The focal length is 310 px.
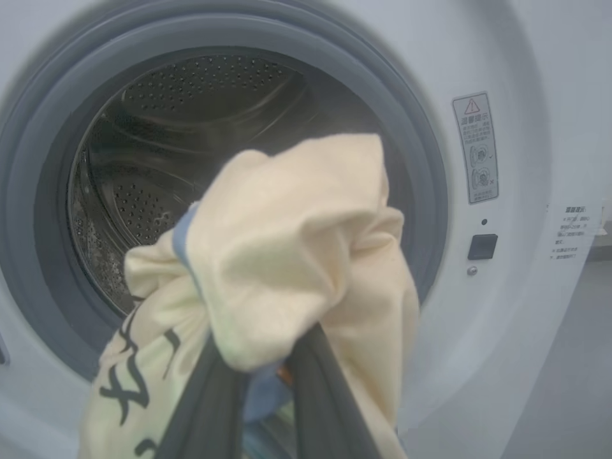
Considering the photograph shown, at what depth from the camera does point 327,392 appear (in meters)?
0.061

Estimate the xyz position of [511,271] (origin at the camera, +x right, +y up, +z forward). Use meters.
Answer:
(0.173, -0.036, 0.275)

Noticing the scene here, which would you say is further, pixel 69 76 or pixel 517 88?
pixel 517 88

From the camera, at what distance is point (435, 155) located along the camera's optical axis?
237 millimetres

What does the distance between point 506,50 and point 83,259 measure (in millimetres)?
376

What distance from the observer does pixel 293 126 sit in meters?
0.541

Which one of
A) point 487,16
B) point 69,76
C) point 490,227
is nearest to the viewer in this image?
point 69,76

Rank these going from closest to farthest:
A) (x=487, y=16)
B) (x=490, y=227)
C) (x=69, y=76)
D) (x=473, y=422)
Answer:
(x=69, y=76) < (x=487, y=16) < (x=490, y=227) < (x=473, y=422)

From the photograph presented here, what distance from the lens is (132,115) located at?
48.3 centimetres

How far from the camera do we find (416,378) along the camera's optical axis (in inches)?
12.15

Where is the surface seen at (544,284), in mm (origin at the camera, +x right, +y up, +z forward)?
(200, -46, 274)

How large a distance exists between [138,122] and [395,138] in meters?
0.437

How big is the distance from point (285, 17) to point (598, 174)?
0.831 feet

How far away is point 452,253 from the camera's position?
10.57 inches

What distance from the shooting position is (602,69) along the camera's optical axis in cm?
22.0

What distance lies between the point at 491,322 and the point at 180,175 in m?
0.489

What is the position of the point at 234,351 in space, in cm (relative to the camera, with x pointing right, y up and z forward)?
(-1.5, -2.6, 6.5)

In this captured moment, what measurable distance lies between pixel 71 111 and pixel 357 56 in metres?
0.178

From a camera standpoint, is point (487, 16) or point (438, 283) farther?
point (438, 283)

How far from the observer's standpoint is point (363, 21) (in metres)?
0.198

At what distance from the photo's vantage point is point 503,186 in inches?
10.07

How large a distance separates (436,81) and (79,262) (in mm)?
328

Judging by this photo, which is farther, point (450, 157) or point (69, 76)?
point (450, 157)
